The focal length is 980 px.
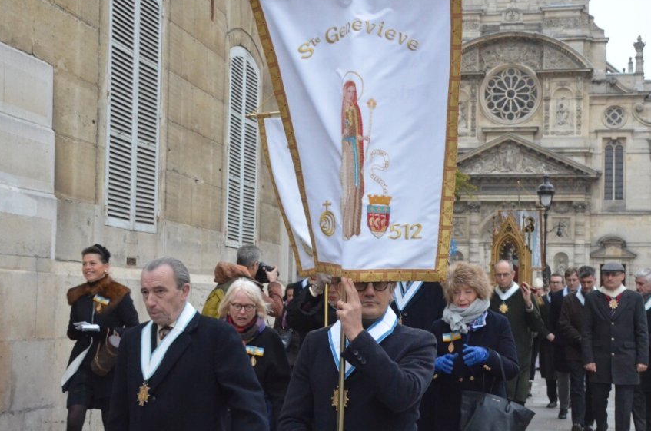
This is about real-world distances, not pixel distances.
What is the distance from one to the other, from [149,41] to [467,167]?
5310 cm

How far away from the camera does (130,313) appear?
7533 mm

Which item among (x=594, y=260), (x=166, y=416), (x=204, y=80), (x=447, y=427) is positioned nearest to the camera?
(x=166, y=416)

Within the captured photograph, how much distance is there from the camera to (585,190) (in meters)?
62.3

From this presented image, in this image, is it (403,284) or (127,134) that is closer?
(403,284)

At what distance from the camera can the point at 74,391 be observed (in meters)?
7.51

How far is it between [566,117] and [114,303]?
58176 mm

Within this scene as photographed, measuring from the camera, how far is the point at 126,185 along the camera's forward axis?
405 inches

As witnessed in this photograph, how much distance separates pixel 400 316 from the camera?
745cm

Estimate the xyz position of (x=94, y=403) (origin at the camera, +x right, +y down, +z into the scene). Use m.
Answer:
(-1.77, 1.44, 7.56)

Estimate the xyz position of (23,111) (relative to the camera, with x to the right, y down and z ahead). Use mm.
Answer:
(-2503, -858, 8279)

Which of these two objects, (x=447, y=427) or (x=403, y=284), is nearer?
(x=447, y=427)

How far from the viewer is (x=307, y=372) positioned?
405cm

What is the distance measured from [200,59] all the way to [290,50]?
8.03m

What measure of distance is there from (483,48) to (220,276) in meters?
57.2

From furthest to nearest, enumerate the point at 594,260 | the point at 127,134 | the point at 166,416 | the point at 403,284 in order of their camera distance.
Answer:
the point at 594,260
the point at 127,134
the point at 403,284
the point at 166,416

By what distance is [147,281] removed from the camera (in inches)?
171

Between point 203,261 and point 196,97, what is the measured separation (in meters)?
2.04

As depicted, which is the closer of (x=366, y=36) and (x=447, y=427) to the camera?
(x=366, y=36)

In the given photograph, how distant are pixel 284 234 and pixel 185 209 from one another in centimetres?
475

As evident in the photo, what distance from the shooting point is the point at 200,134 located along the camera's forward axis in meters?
12.3

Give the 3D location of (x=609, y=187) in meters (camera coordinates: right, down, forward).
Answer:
(18.33, -1.79, 62.99)

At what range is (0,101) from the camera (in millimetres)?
7939
